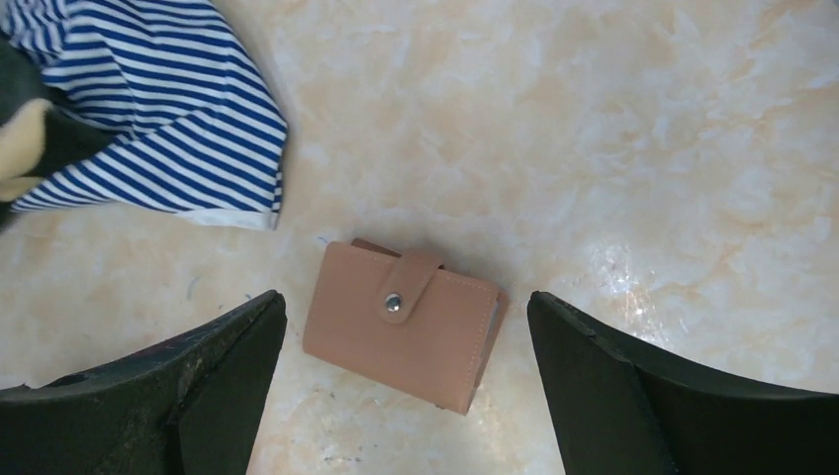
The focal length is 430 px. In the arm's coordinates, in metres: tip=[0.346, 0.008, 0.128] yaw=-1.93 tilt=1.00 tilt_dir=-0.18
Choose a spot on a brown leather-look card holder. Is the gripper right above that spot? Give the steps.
Brown leather-look card holder: at (403, 324)
Spot straight below the gripper: (455, 294)
Offset right in the picture ≈ -0.030 m
Offset up in the picture ≈ -0.018 m
Picture right, in the arm's axes = (cos(yaw), sin(yaw)) = (cos(-1.93), sin(-1.93)) = (-0.352, -0.936)
Picture up, in the arm's axes = (-sin(yaw), cos(yaw)) = (0.936, -0.352)
Move = offset right × picture right + offset up × picture up = -0.030 × (-0.352, -0.936) + (-0.018) × (0.936, -0.352) = (-0.006, 0.034) m
New position = tip + move = (0.346, 0.008) + (-0.006, 0.034) = (0.340, 0.042) m
Distance to move = √((-0.006)² + 0.034²) = 0.035 m
Lined up (within 0.02 m)? 0.035 ≥ 0.02, so no
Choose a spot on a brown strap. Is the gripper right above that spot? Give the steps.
Brown strap: at (418, 264)
Spot straight below the gripper: (455, 294)
Offset right in the picture ≈ -0.021 m
Offset up in the picture ≈ 0.017 m
Picture right, in the arm's axes = (cos(yaw), sin(yaw)) = (cos(-1.93), sin(-1.93)) = (-0.352, -0.936)
Picture up, in the arm's axes = (-sin(yaw), cos(yaw)) = (0.936, -0.352)
Move = offset right × picture right + offset up × picture up = -0.021 × (-0.352, -0.936) + 0.017 × (0.936, -0.352) = (0.023, 0.014) m
New position = tip + move = (0.346, 0.008) + (0.023, 0.014) = (0.369, 0.022) m
Distance to move = √(0.023² + 0.014²) = 0.027 m
Lined up (within 0.02 m)? 0.027 ≥ 0.02, so no
